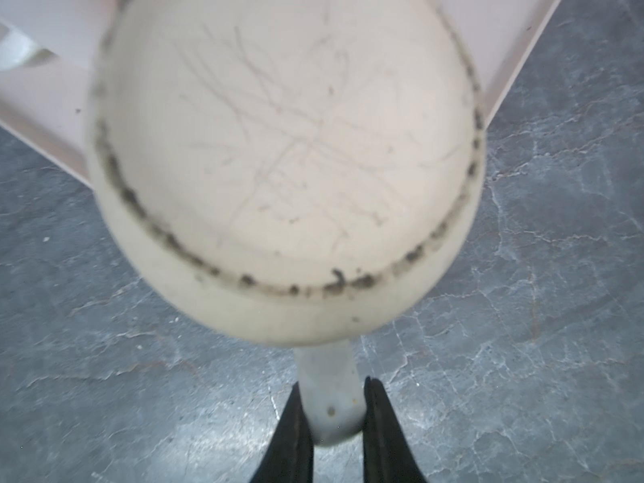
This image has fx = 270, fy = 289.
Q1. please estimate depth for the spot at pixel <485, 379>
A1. 15.6 cm

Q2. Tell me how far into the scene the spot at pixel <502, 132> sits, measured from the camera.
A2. 16.1 cm

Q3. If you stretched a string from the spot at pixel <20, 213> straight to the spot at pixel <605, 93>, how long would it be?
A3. 37.5 cm

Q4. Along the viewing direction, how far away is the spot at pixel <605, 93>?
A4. 15.7 cm

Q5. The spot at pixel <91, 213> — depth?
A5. 18.0 cm

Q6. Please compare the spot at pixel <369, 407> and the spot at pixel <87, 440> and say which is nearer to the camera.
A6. The spot at pixel <369, 407>

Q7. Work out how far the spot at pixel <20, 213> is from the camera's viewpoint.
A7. 18.3 cm

